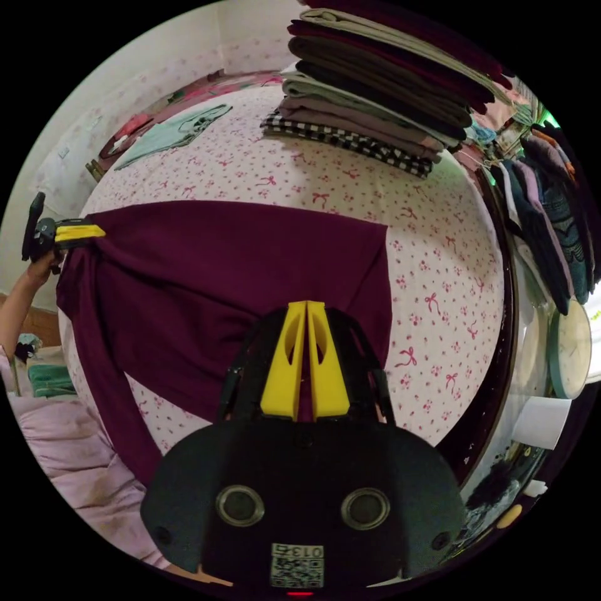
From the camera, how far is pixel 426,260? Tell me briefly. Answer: The distance between the lens and pixel 426,260 is 7.9 inches.
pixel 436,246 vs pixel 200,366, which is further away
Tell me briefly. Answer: Of pixel 436,246 and pixel 200,366, the camera is farther from pixel 436,246.
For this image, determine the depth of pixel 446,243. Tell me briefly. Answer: Pixel 446,243 appears at a camera distance of 8.2 inches.
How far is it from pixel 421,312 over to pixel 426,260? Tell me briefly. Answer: The segment joining pixel 421,312 and pixel 426,260 has a length of 3.0 inches.
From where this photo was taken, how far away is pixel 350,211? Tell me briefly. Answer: The distance from the camera to pixel 350,211 is 8.3 inches.
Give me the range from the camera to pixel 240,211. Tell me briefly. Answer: From the lens, pixel 240,211 is about 7.8 inches away.
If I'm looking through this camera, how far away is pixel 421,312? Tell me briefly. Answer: From the viewpoint of this photo, pixel 421,312 is 7.4 inches away.
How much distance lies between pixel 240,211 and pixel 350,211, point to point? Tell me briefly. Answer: Straight-line distance, pixel 240,211 to pixel 350,211: 5.7 inches.
